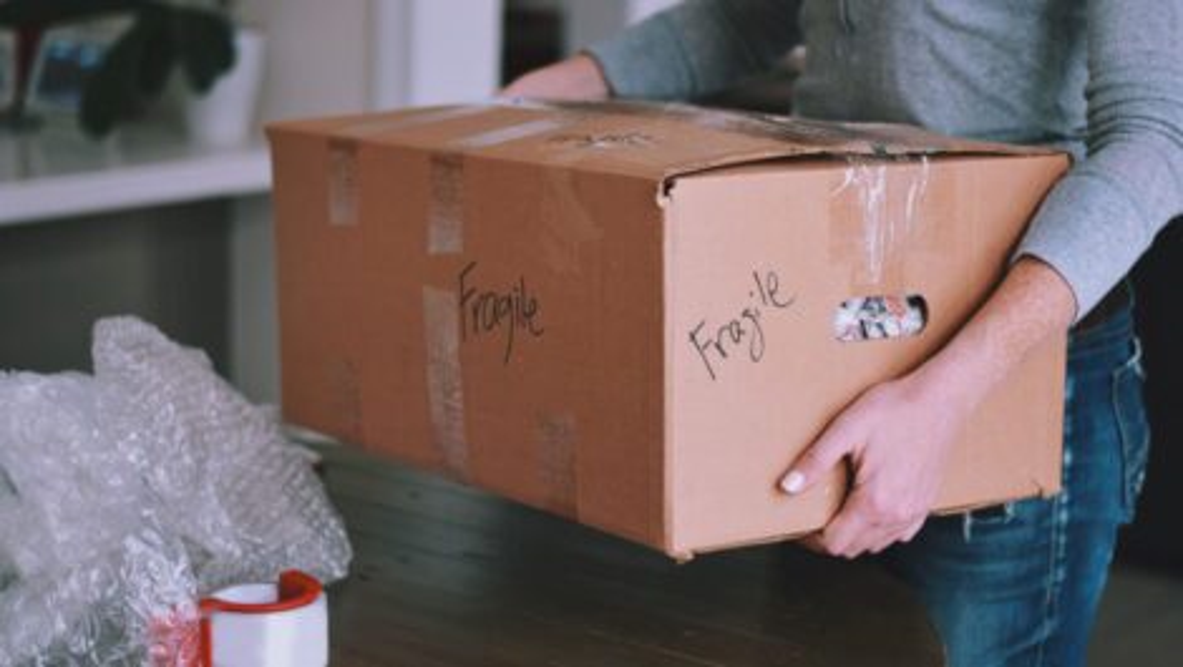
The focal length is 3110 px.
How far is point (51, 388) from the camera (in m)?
2.576
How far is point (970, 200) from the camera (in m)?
2.514
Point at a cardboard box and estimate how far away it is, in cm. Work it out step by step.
Pixel: (640, 300)
Edges: (285, 285), (1063, 346)
Span in pixels = √((1063 − 285)² + (346 − 285)²) = 780 px
Physical span ≈ 62.0 cm
Distance from the camera = focal length × physical span ÷ span in pixels = 3110 × 62.0 ÷ 780 = 247.2 cm
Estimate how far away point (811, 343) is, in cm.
243.5
